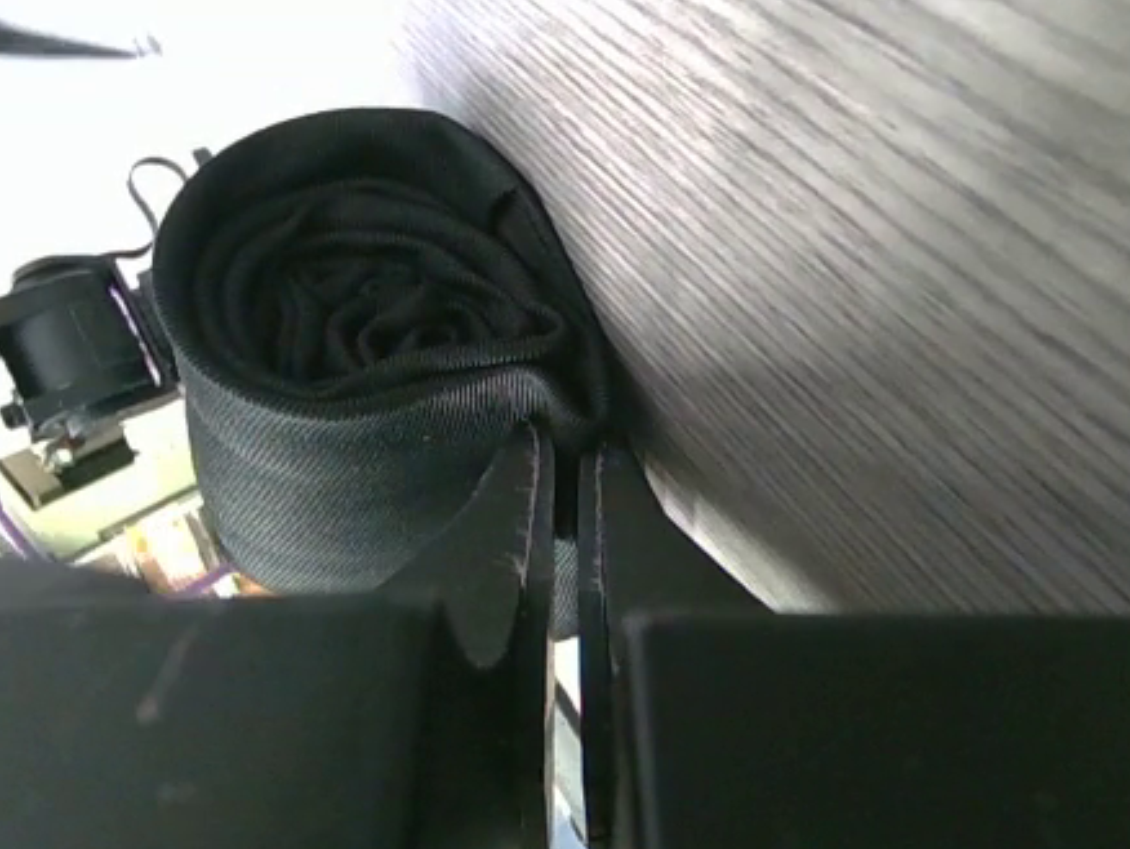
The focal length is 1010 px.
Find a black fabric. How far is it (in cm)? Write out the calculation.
Pixel: (370, 292)
Endpoints: (189, 420), (558, 241)
Size in the image = √((558 − 189)² + (420 − 241)²) = 410 px
Real size ≈ 5.9 cm
Depth = focal length × real size ÷ size in the image = 1010 × 5.9 ÷ 410 = 14.5 cm
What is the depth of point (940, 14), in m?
0.06
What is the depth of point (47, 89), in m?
0.76
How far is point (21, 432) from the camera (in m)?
0.50
